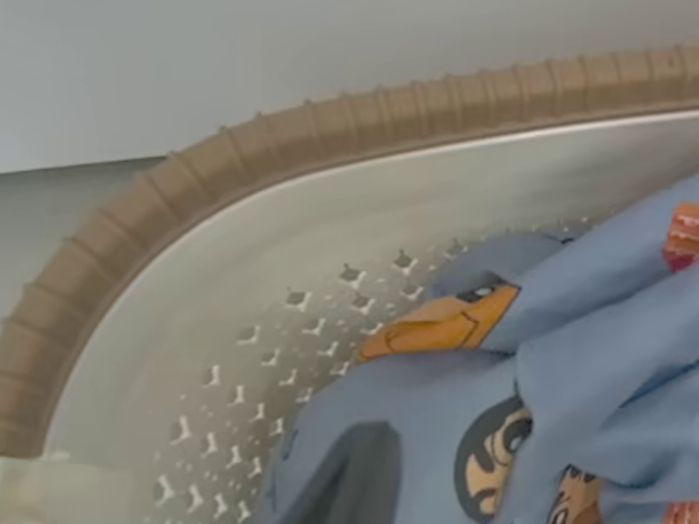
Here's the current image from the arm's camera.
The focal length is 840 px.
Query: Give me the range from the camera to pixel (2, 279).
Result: 29.9 cm
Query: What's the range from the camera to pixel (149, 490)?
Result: 16.4 cm
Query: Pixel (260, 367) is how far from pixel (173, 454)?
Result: 2.2 cm
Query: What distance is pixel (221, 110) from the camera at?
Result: 25.0 cm
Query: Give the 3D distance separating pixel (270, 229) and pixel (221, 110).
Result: 10.5 cm
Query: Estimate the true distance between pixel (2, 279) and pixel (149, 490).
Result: 15.7 cm
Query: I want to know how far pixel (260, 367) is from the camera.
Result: 17.4 cm
